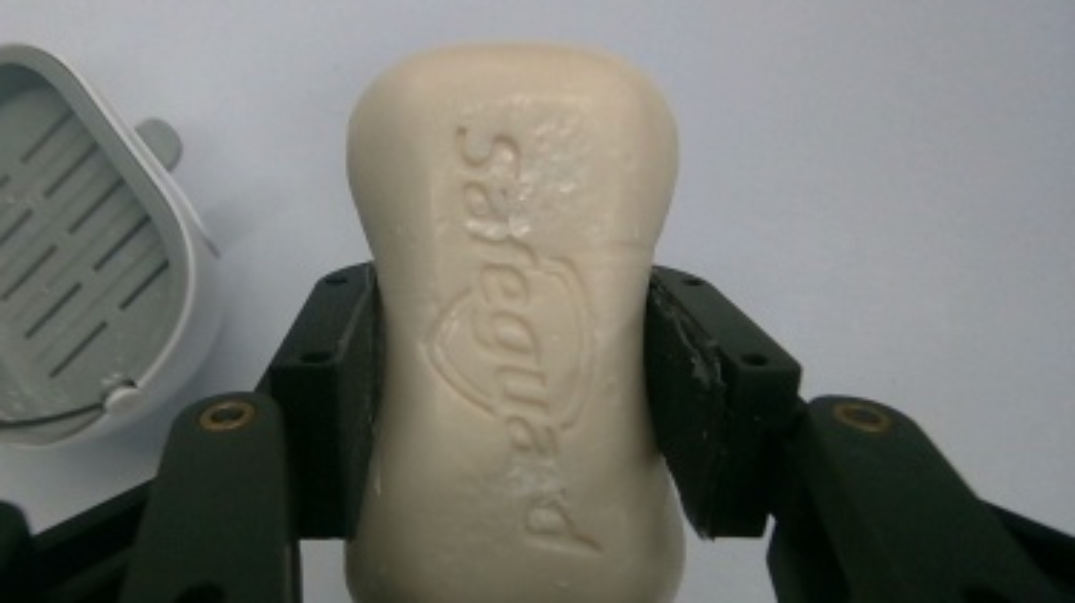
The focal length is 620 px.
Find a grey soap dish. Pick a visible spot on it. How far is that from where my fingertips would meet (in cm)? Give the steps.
Where the fingertips would meet: at (496, 302), depth ≈ 10.8 cm
Grey soap dish: at (41, 307), depth ≈ 19.0 cm
Ahead = object depth − fingertip depth = 19.0 − 10.8 = 8.2 cm
Right of the fingertips ≈ -13.7 cm
Down from the fingertips ≈ -0.2 cm
Total distance = √(ahead² + right² + down²) = √(8.2² + (-13.7)² + (-0.2)²) = 16.0 cm
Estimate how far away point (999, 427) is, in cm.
21.0
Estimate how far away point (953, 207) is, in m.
0.233
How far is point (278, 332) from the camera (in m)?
0.220
